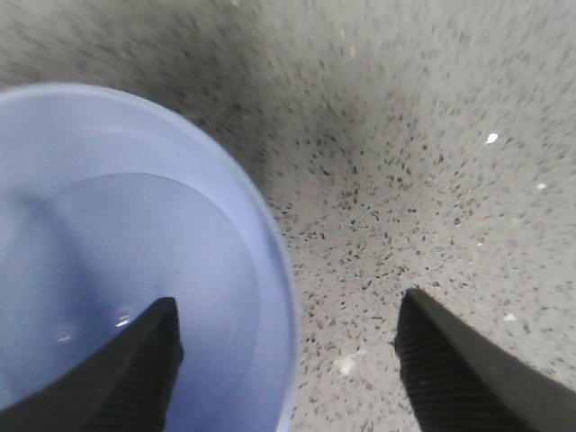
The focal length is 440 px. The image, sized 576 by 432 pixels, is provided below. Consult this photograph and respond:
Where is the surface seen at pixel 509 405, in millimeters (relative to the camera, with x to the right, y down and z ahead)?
(32, 29, 66)

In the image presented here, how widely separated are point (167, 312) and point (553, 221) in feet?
0.565

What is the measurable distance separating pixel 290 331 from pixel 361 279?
0.242ft

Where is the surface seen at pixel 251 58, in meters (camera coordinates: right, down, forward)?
(-0.019, -0.070, 0.209)

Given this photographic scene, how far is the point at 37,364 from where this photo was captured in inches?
7.19

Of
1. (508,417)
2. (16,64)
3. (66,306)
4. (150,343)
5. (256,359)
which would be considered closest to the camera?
(508,417)

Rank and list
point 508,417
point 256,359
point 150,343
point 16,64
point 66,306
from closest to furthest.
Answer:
point 508,417 → point 150,343 → point 256,359 → point 66,306 → point 16,64

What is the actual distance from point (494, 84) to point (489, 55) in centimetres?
1.4

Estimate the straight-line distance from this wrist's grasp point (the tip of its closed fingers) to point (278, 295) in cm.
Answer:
3.2

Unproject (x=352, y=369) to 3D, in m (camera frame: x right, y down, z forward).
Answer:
(0.027, 0.071, 0.194)

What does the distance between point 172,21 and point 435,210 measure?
15.3cm

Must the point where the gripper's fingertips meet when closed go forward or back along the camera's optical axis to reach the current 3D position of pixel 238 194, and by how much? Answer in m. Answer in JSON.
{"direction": "forward", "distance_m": 0.046}

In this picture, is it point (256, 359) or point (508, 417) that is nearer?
point (508, 417)

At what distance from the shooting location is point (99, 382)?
7.5 cm

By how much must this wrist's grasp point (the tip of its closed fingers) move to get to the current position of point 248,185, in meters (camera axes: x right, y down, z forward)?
(-0.016, -0.039, 0.036)

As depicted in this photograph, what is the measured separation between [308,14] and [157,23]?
0.072 metres

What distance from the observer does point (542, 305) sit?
0.629ft

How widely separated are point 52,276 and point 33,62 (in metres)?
0.105

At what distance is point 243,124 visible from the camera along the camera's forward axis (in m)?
0.206

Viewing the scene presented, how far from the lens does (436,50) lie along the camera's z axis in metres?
0.207

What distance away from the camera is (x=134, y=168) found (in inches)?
7.33

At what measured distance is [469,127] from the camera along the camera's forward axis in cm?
20.2

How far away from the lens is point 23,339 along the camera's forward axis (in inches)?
7.29

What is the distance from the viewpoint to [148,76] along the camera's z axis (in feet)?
0.691

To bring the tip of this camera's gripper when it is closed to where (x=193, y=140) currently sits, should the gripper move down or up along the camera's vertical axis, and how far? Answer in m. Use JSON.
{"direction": "up", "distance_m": 0.054}

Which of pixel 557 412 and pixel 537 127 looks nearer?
pixel 557 412
